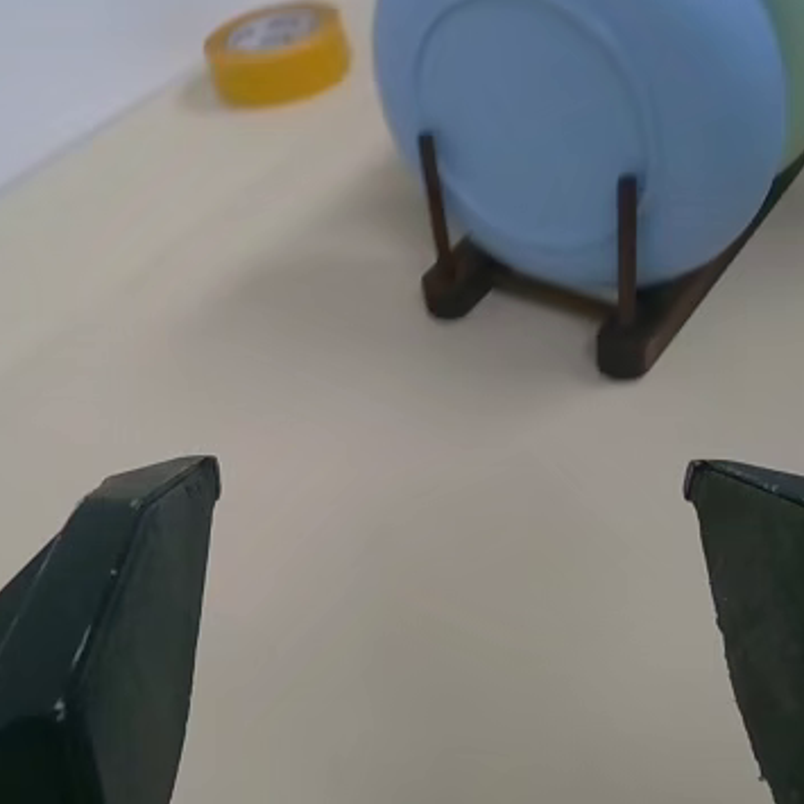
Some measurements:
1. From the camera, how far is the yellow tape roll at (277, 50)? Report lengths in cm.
Depth: 59.6 centimetres.
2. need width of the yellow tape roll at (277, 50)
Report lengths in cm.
Best guess: 9.8 centimetres.
